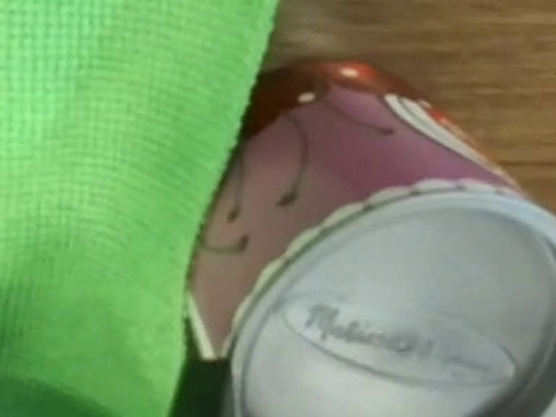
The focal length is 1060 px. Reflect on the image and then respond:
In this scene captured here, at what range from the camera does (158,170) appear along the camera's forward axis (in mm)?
201

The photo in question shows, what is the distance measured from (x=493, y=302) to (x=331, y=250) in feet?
0.12

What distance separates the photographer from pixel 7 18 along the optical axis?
180 millimetres

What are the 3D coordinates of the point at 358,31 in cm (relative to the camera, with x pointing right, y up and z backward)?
(1.6, 3.4, -20.3)

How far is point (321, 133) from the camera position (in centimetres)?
18.9

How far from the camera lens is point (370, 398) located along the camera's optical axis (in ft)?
0.64

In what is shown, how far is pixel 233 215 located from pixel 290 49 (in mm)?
34

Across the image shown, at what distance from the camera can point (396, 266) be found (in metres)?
0.18

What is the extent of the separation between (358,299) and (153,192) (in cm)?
4.6

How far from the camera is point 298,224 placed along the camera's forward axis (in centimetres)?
17.6

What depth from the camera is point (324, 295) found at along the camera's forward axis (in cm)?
18.2

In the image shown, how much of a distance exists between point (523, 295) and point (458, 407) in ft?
0.09

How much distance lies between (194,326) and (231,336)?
31 millimetres

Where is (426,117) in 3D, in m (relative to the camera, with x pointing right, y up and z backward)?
(0.028, 0.017, -0.195)

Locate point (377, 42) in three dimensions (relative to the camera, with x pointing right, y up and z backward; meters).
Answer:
(0.019, 0.032, -0.205)

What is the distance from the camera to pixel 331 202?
17.4cm

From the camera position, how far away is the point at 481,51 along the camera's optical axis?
0.21 metres

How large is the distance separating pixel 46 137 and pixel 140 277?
0.04 metres
